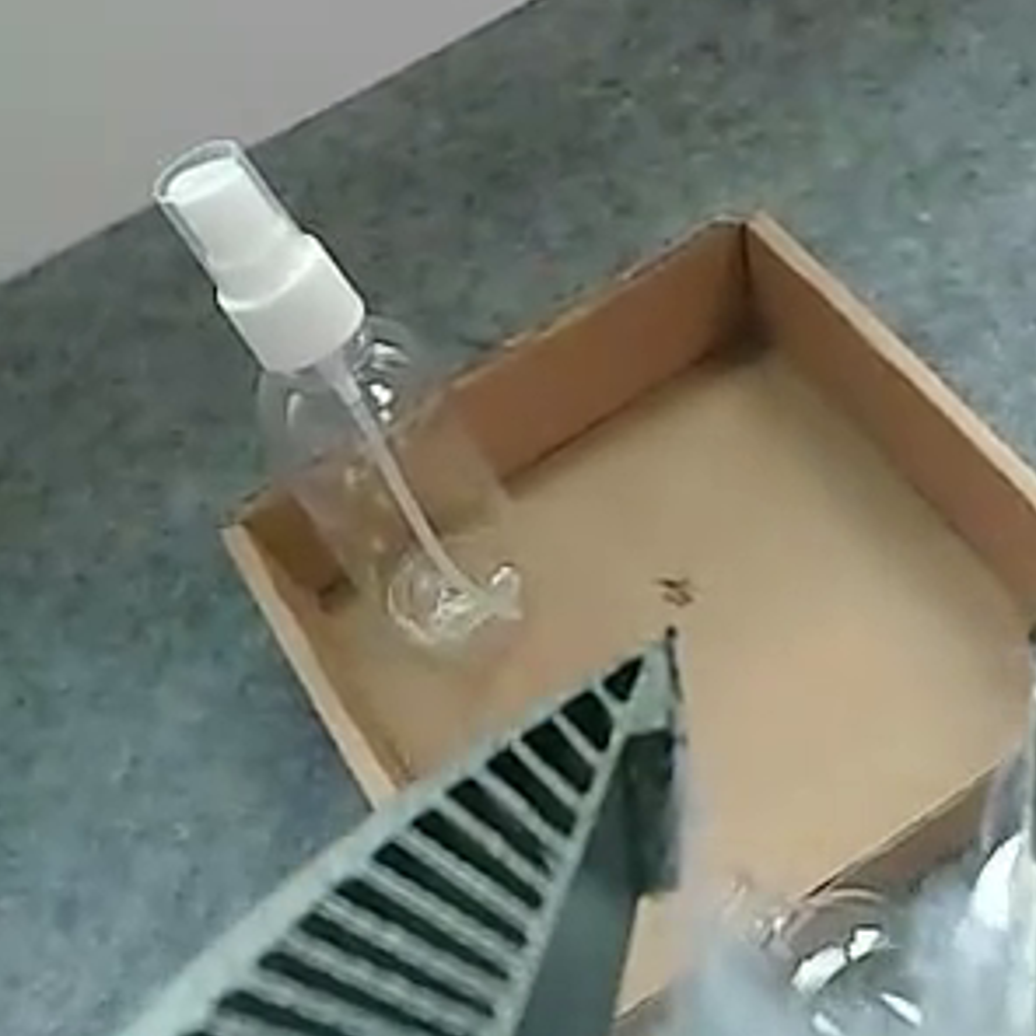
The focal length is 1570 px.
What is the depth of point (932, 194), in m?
0.451
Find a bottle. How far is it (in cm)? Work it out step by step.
Location: (383, 463)
Opposite edges: (266, 441), (420, 351)
Size in pixels = √((420 - 266)² + (441 - 351)²) = 178 px
Actual size ≈ 3.6 cm
Depth = focal length · actual size / size in pixels = 1570 · 3.6 / 178 = 31.8 cm
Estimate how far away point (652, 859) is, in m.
0.126
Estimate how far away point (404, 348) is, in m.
0.327
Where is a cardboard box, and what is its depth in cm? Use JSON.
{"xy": [733, 463], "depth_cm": 40.5}
